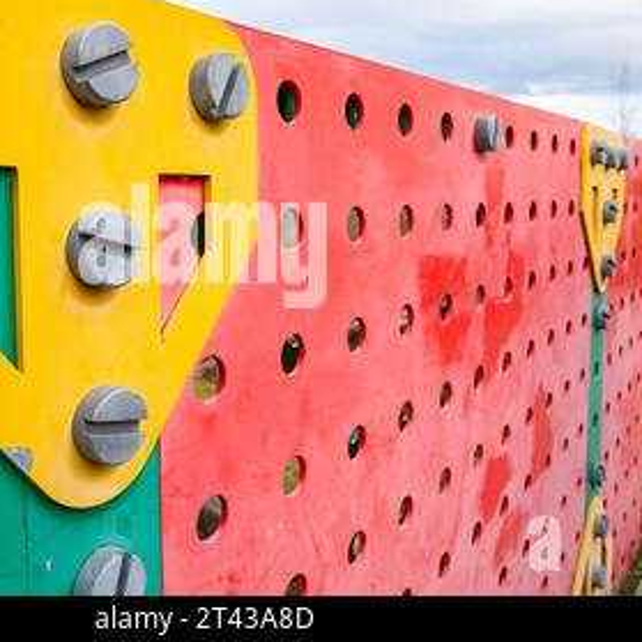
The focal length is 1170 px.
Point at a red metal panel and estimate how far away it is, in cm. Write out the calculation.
Pixel: (396, 362)
Edges: (350, 592), (447, 86)
Size in pixels = √((447 - 350)² + (592 - 86)²) = 515 px
Physical size ≈ 58.4 cm
Distance from the camera = focal length × physical size / size in pixels = 1170 × 58.4 / 515 = 132.7 cm
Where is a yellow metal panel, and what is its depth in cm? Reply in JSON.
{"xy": [49, 187], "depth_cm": 82.3}
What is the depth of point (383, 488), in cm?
131.4
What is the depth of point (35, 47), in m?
0.809
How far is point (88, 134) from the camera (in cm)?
84.9
